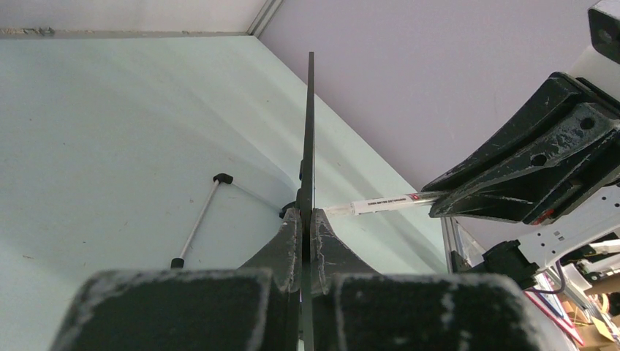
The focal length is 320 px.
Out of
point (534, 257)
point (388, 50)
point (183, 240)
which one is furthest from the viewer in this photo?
point (388, 50)

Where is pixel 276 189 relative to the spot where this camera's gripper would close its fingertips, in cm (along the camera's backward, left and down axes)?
(-31.4, 5.1, 0.0)

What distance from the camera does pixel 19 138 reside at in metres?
0.268

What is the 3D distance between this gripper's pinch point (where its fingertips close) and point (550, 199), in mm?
196

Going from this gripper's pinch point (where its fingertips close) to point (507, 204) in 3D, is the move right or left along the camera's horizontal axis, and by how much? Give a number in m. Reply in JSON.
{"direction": "right", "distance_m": 0.156}

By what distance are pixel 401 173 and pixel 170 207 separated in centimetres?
71.2

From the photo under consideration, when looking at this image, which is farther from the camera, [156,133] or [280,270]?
[156,133]

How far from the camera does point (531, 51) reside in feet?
2.334

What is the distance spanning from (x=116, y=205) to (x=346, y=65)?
68.7 centimetres

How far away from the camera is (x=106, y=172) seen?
30.2 cm

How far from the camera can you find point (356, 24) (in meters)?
0.786

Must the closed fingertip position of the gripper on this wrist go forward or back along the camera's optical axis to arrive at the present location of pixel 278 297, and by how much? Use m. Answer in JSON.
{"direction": "back", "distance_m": 0.106}

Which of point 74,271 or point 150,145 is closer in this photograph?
point 74,271

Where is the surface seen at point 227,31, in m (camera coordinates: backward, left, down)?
(-0.755, 0.204, -0.349)

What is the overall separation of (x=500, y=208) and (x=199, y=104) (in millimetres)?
412

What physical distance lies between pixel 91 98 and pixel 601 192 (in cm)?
72.9

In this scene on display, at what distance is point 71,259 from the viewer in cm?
23.6

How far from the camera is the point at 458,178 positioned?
239 mm

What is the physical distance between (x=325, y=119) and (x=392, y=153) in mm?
238

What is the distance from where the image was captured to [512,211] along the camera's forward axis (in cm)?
24.9

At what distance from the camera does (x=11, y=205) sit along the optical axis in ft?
0.766

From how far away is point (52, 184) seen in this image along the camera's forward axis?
26.1 cm

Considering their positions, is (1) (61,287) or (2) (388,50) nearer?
(1) (61,287)

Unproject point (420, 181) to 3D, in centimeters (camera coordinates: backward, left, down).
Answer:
(-90.1, -31.1, 1.7)

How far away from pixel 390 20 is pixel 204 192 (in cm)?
64.5

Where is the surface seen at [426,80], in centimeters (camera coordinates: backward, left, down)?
(-79.5, -29.0, -24.1)

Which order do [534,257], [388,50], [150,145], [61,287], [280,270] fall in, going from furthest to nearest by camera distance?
[388,50] → [534,257] → [150,145] → [61,287] → [280,270]
